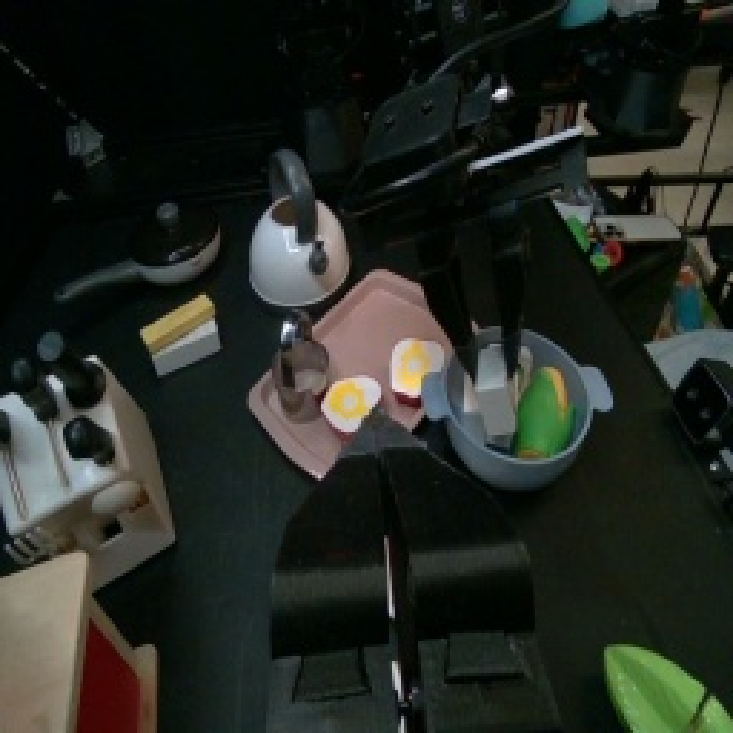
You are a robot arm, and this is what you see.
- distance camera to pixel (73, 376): 23.6 cm
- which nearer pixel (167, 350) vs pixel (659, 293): pixel (167, 350)
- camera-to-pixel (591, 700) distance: 26.9 cm
